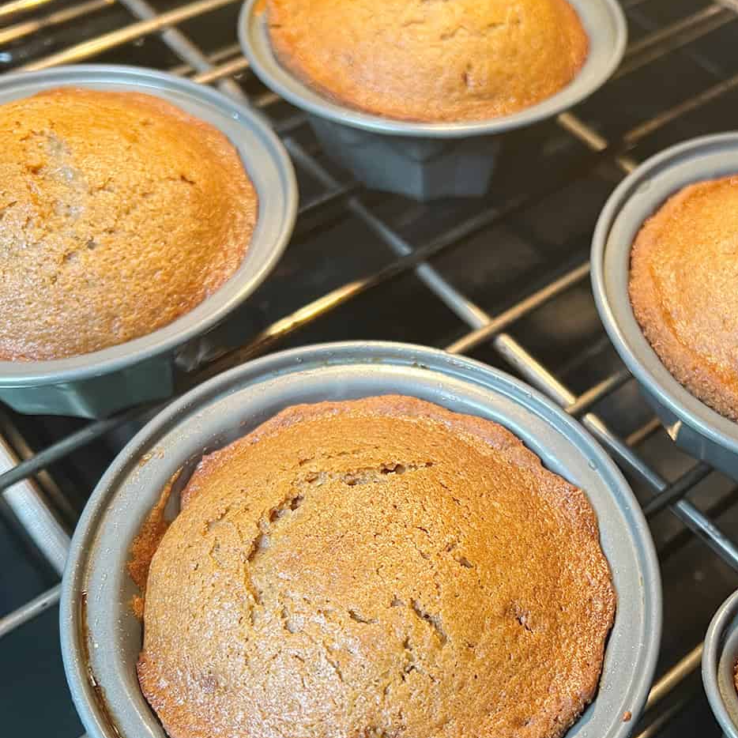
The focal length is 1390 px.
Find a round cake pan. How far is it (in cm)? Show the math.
Pixel: (441, 144)
Edge pixels: (313, 126), (623, 35)
Size in the image = √((623 − 313)² + (126 − 35)²) = 323 px
Actual size ≈ 9.2 cm
Depth = focal length × actual size ÷ size in the image = 1390 × 9.2 ÷ 323 = 39.6 cm
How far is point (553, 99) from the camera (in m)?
0.385
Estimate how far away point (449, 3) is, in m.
0.386
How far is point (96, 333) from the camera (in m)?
0.323
